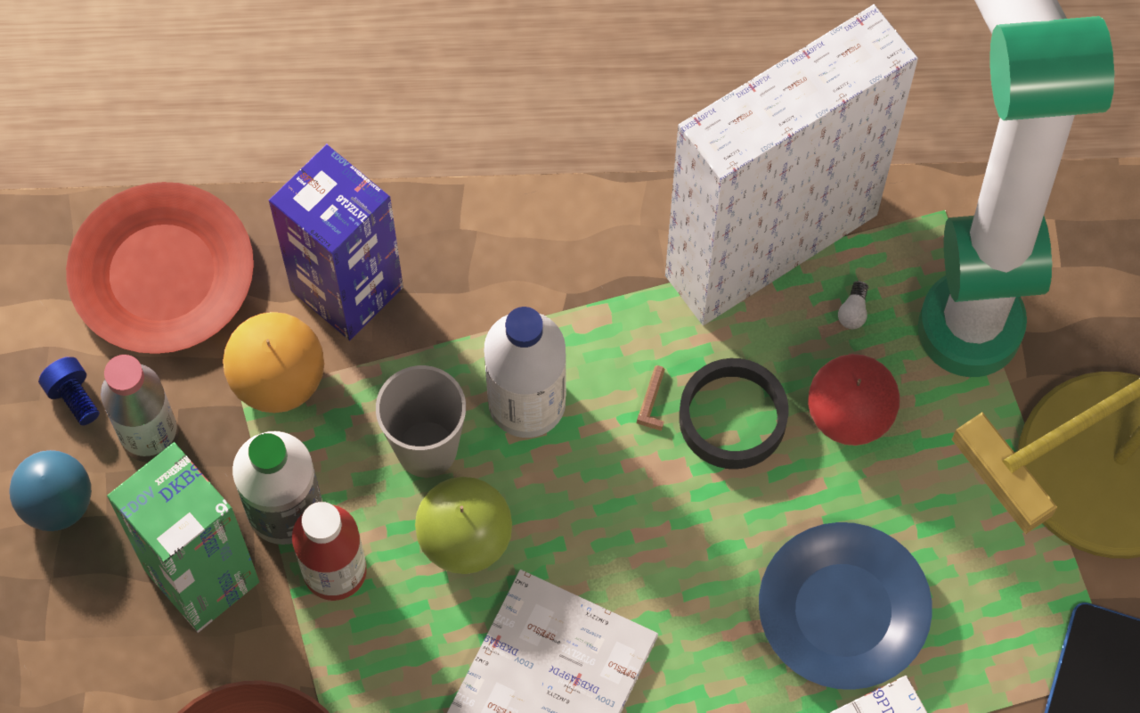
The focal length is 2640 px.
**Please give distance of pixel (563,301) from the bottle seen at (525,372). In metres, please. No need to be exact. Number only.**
0.2

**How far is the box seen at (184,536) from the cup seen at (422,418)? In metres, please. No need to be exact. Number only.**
0.3

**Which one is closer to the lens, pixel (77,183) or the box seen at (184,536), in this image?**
box seen at (184,536)

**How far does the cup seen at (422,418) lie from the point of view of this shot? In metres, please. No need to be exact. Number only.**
2.2

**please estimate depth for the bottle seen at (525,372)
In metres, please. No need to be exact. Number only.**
2.1

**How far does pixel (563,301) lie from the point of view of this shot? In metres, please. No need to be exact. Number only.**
2.3

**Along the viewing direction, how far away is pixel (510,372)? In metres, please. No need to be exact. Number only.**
2.1

